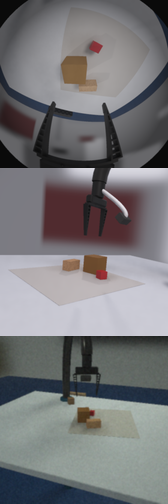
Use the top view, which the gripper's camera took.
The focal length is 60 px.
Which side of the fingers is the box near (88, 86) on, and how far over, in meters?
Looks like 0.027m right.
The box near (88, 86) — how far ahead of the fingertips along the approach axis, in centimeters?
10.2cm more.
